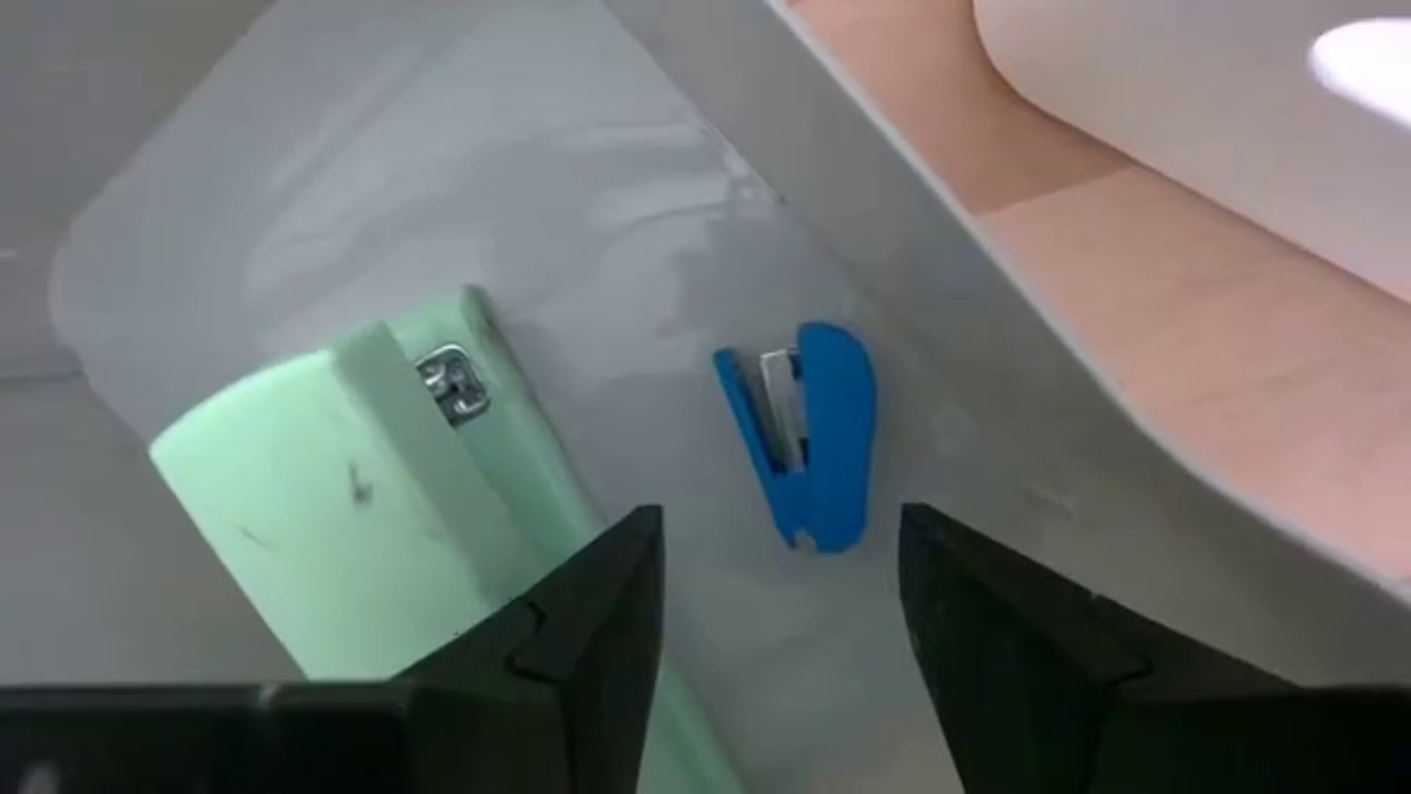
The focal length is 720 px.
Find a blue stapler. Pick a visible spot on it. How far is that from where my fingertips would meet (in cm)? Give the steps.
Where the fingertips would meet: pixel (777, 529), depth: about 11.0 cm
Blue stapler: pixel (821, 387), depth: about 13.4 cm
Ahead = object depth - fingertip depth = 13.4 - 11.0 = 2.4 cm
Right of the fingertips: about 1.1 cm
Down from the fingertips: about -2.2 cm
Total distance = sqrt(ahead^2 + right^2 + down^2) = sqrt(2.4^2 + 1.1^2 + (-2.2)^2) = 3.4 cm
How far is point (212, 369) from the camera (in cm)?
14.6
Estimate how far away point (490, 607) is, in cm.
9.4
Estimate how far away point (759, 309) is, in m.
0.140
